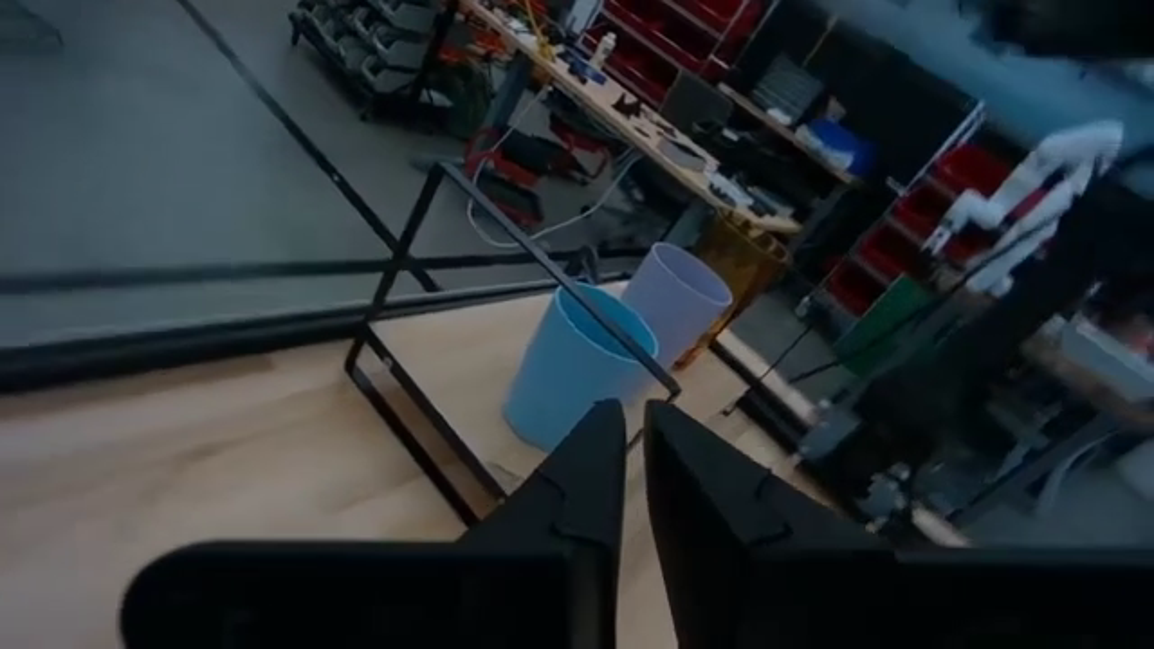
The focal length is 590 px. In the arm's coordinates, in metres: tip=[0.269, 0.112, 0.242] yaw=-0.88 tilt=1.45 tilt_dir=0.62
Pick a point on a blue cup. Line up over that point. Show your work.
Blue cup: at (579, 370)
Spot straight below the gripper: below the image
Gap right in the image ≈ 0.053 m
Gap up in the image ≈ 0.220 m
Image right, in the arm's axes = (cos(yaw), sin(yaw)) = (cos(-0.88), sin(-0.88)) = (0.637, -0.771)
Image up, in the arm's axes = (-sin(yaw), cos(yaw)) = (0.771, 0.637)
Move = gap right × image right + gap up × image up = 0.053 × (0.637, -0.771) + 0.220 × (0.771, 0.637) = (0.203, 0.099) m
Goal = tip + move = (0.269, 0.112) + (0.203, 0.099) = (0.472, 0.211) m
Length of the move = √(0.203² + 0.099²) = 0.226 m
Lined up before the move (within 0.02 m)? 0.226 ≥ 0.02, so no
